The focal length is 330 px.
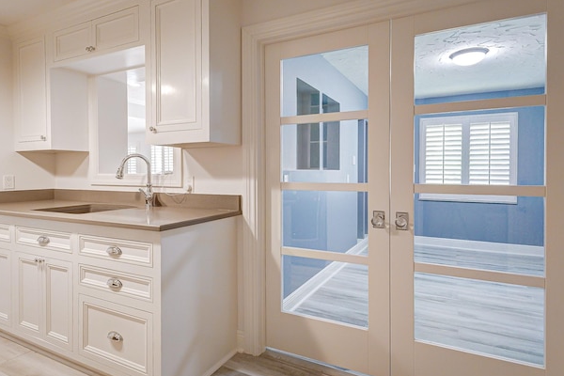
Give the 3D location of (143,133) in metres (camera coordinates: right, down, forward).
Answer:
(-1.11, -0.43, 2.67)

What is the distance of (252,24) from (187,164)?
1.02 meters

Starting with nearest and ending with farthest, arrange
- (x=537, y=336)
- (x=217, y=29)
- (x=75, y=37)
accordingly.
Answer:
(x=537, y=336), (x=217, y=29), (x=75, y=37)

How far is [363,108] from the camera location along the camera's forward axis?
189cm

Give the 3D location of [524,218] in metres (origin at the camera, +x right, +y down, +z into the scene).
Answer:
(1.15, 0.14, 1.59)

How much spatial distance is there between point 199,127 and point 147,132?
431mm

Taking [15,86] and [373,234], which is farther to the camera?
[15,86]

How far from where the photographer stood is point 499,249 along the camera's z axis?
1.65 meters

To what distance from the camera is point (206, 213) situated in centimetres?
202

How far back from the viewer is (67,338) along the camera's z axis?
6.41 feet

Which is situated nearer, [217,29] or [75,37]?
[217,29]

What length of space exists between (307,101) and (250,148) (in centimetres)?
46

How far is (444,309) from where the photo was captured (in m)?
1.75

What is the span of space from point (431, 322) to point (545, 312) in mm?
498

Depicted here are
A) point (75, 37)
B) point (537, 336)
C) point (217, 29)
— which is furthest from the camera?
point (75, 37)

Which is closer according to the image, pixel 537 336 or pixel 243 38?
pixel 537 336

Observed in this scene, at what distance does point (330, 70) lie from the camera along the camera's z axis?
78.9 inches

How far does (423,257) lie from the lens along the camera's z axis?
1.78 m

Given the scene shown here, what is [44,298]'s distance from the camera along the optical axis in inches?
80.4

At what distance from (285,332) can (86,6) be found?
2.59m

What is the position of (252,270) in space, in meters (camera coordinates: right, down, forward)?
(-0.19, 0.53, 2.15)

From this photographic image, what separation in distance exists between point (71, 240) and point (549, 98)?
2.54 meters

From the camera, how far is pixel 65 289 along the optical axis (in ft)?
6.39
